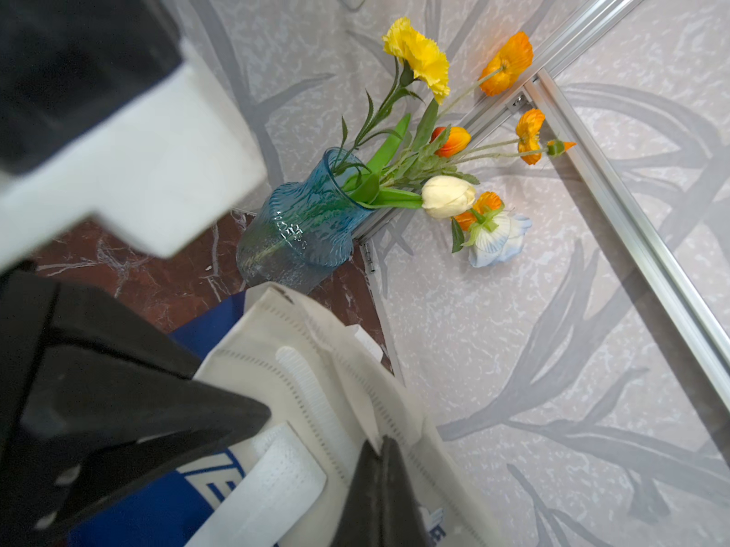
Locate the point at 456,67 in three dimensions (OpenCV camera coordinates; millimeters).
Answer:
(126, -263, 417)

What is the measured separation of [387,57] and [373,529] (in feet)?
1.45

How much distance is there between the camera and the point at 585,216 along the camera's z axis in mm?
388

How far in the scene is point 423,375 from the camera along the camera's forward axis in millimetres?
540

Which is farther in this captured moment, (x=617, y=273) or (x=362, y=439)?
(x=617, y=273)

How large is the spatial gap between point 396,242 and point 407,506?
0.56 m

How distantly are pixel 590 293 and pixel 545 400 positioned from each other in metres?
0.15

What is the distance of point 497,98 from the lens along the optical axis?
17.69 inches

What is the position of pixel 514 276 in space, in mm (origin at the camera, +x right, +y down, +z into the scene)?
(223, 3, 446)

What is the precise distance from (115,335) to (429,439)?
10.7 centimetres

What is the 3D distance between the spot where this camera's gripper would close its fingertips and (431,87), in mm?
285

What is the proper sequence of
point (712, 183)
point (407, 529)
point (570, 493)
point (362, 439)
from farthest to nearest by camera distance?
point (570, 493), point (712, 183), point (362, 439), point (407, 529)

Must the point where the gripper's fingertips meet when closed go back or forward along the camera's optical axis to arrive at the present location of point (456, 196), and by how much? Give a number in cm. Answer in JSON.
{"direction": "forward", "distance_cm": 16.0}

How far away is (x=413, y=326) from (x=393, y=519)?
51.1 cm

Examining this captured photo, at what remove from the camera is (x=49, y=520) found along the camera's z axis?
0.09m

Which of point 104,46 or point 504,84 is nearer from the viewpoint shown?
point 104,46

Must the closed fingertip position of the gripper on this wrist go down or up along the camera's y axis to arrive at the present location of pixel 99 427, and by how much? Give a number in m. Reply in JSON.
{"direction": "up", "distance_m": 0.017}

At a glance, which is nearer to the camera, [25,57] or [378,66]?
[25,57]

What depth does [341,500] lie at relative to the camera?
118 millimetres

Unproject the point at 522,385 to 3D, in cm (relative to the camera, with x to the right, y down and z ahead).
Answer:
(22.4, 14.8, 42.6)

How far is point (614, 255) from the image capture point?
363 mm

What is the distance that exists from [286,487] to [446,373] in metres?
0.43

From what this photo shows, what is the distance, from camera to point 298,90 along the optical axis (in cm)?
39.5

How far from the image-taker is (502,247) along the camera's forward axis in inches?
15.02

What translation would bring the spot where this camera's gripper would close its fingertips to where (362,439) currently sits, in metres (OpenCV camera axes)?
(-0.005, 0.005, 0.017)

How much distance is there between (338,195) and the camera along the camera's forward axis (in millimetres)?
338

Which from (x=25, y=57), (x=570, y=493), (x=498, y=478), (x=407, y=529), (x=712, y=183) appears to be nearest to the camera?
(x=25, y=57)
